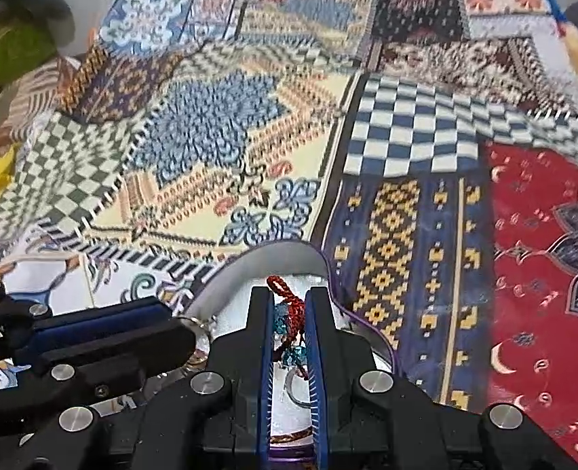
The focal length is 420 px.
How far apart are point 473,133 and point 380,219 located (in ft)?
0.320

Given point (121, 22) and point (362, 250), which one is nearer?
point (362, 250)

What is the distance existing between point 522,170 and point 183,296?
21.0cm

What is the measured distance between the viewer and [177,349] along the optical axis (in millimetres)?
133

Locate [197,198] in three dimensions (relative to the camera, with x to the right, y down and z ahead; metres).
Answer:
(-0.060, -0.023, 0.271)

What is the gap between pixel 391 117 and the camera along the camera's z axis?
0.275m

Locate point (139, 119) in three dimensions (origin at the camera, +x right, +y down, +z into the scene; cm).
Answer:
(-13.7, -10.3, 35.6)

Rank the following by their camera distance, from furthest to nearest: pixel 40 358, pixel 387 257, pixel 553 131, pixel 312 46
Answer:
1. pixel 312 46
2. pixel 553 131
3. pixel 387 257
4. pixel 40 358

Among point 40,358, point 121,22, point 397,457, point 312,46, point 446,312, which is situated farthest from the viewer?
point 121,22

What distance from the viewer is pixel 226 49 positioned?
0.491 meters

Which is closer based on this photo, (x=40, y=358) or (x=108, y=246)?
(x=40, y=358)

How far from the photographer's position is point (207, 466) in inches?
2.73

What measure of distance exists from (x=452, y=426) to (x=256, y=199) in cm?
20.1

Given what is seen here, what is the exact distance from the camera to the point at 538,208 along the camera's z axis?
19.5 cm

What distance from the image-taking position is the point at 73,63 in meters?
0.877

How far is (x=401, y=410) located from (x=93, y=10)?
70.54 inches

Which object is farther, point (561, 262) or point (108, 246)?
point (108, 246)

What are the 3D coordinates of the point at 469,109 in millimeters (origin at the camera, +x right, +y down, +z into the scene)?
(139, -93, 288)

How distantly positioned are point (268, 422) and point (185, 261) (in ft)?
0.596

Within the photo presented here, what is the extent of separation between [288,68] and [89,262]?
22.4 centimetres

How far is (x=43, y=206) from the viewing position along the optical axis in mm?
291

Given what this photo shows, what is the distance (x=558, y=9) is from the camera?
0.447 metres

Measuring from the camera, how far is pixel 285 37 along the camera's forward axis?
1.596ft
